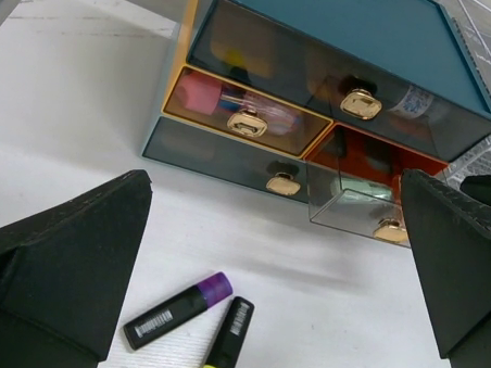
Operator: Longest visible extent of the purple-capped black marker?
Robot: I make the purple-capped black marker about 4.1 inches.
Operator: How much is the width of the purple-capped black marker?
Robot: I'd put it at 0.9 inches.
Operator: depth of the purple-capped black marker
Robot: 14.8 inches, roughly.
